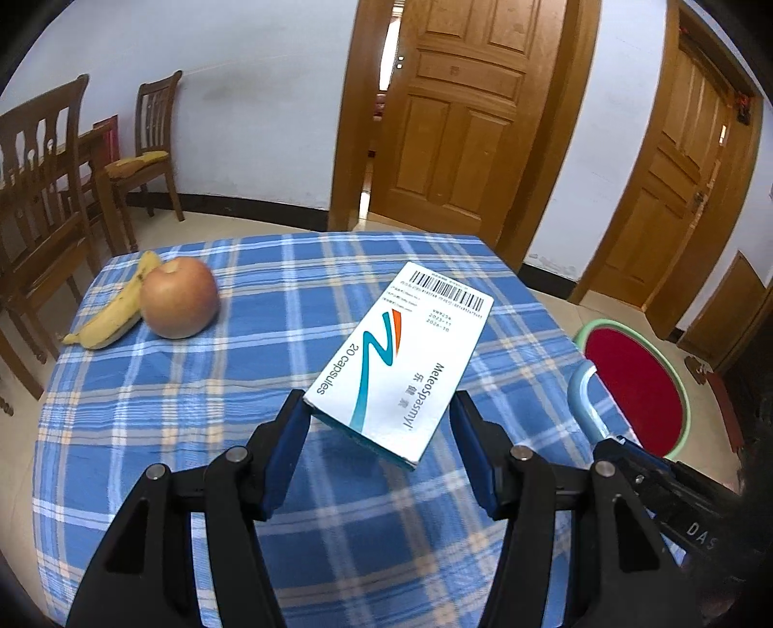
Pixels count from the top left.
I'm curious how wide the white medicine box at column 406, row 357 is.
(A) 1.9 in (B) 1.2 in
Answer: (A) 1.9 in
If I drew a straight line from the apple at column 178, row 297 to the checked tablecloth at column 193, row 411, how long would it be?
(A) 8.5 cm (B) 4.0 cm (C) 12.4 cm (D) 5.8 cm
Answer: (A) 8.5 cm
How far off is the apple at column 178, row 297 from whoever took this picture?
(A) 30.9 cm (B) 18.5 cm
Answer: (B) 18.5 cm
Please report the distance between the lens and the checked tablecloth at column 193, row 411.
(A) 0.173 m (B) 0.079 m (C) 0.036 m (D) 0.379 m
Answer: (A) 0.173 m
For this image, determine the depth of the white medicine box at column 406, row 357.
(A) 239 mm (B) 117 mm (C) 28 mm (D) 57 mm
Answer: (B) 117 mm
